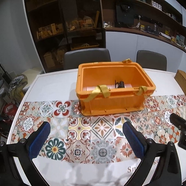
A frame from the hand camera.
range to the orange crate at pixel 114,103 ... 33cm.
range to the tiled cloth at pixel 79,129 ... 33cm.
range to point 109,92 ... 26cm.
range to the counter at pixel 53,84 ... 54cm.
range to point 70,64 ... 66cm.
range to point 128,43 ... 85cm.
